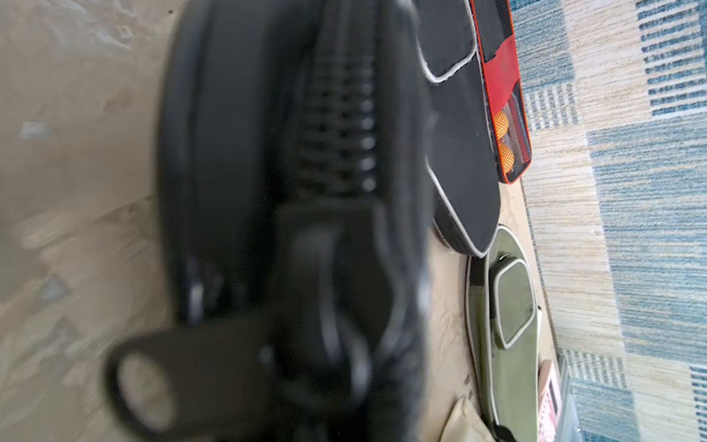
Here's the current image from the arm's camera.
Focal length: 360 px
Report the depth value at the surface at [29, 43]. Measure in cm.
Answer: 10.8 cm.
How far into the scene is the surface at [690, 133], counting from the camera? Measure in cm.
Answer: 52.0 cm.
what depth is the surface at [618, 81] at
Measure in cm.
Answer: 54.2 cm.
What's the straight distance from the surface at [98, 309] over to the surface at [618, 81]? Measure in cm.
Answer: 68.3 cm.
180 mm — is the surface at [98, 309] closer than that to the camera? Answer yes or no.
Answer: Yes.
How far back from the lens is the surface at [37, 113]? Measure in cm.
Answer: 11.0 cm.
